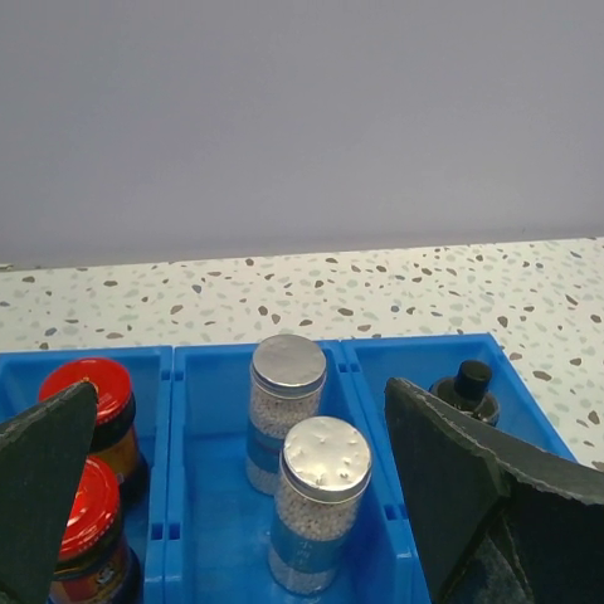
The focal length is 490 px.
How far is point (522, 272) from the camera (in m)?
0.773
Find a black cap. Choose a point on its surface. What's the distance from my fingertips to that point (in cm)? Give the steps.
Where the fingertips would meet: at (241, 387), depth ≈ 14.8 cm
Black cap: at (475, 376), depth ≈ 38.1 cm
Forward = object depth - fingertip depth = 38.1 - 14.8 = 23.3 cm
Right of the fingertips ≈ 16.9 cm
Down from the fingertips ≈ 3.1 cm
Straight-line distance = sqrt(forward^2 + right^2 + down^2) = sqrt(23.3^2 + 16.9^2 + 3.1^2) = 29.0 cm
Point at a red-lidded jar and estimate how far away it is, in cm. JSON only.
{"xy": [97, 571], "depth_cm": 30.1}
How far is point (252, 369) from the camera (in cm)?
37.4
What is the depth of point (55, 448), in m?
0.117
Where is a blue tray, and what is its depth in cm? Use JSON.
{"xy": [15, 376], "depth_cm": 42.2}
